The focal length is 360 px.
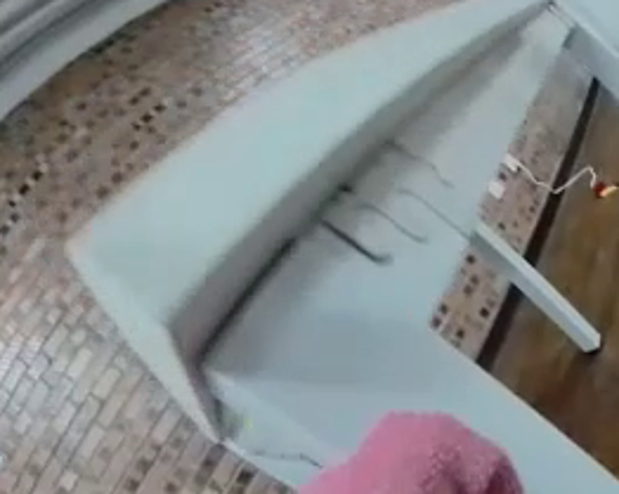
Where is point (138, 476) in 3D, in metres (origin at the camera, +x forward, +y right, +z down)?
(0.958, -0.592, 0.697)

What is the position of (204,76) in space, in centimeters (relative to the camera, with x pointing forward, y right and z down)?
(169.1, -49.1, -80.2)

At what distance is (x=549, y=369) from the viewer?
964 millimetres

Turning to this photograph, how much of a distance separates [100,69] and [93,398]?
1.478 metres

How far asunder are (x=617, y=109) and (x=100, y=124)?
115.48 inches

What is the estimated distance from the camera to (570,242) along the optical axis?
1432 mm

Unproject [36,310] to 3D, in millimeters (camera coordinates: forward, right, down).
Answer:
(1140, -978, 164)

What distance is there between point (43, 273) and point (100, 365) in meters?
0.417

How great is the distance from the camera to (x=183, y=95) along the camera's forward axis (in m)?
1.622

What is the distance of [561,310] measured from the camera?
84.4cm

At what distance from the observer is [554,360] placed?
976 millimetres

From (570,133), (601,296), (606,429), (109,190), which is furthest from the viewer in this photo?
(570,133)

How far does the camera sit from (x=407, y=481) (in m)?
0.068

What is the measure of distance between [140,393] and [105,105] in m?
1.245

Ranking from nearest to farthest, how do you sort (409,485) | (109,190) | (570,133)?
(409,485) → (109,190) → (570,133)

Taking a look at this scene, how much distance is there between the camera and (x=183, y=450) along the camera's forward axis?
3.342 ft

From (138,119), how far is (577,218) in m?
2.052

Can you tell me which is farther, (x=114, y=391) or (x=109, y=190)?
(x=109, y=190)

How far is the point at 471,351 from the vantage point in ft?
4.363

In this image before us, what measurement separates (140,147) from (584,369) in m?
1.797

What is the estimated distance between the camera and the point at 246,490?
3.239 feet

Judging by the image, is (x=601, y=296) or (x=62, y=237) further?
(x=62, y=237)

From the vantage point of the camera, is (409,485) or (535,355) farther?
(535,355)
